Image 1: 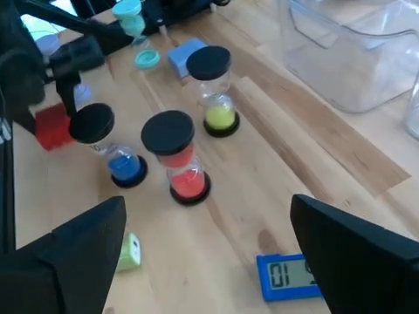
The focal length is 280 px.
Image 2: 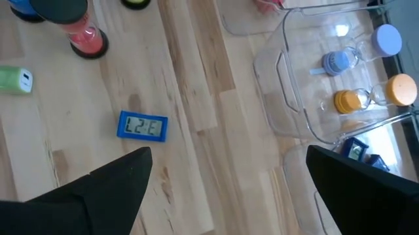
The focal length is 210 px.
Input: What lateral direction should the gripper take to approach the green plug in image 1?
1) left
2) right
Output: 1
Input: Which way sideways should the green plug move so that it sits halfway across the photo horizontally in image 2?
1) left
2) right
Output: 2
